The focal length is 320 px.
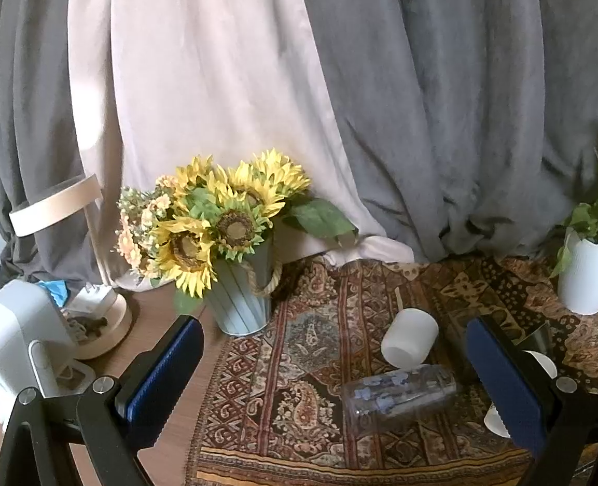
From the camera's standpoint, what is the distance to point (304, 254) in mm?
592

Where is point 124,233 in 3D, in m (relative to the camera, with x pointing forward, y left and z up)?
(0.364, 0.224, 0.010)

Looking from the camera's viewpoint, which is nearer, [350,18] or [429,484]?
[429,484]

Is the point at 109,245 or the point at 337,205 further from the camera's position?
the point at 109,245

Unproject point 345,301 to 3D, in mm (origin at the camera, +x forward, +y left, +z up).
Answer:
(558, -82, -104)

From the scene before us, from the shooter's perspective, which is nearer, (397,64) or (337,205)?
(397,64)

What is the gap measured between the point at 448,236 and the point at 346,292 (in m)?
0.213

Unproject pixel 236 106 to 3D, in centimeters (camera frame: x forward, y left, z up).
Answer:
(47.2, 10.5, 21.6)

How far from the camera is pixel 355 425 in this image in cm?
30.3

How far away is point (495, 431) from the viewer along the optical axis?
274mm

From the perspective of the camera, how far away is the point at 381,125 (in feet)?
1.442

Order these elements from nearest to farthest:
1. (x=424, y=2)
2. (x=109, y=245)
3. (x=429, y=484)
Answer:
1. (x=429, y=484)
2. (x=424, y=2)
3. (x=109, y=245)

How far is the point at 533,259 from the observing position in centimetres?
50.3

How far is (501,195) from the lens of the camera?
16.64 inches

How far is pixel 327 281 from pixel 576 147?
0.539 m

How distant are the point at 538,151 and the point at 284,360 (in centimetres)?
49.7

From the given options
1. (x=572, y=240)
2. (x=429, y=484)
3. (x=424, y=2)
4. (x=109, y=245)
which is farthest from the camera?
(x=109, y=245)

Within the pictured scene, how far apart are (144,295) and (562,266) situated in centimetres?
79.5

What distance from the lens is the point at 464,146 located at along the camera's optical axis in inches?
17.05

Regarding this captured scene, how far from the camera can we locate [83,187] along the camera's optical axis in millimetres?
401

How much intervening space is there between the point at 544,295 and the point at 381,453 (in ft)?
1.339

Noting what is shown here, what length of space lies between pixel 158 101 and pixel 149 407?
0.516m

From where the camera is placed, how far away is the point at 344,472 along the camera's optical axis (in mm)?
283
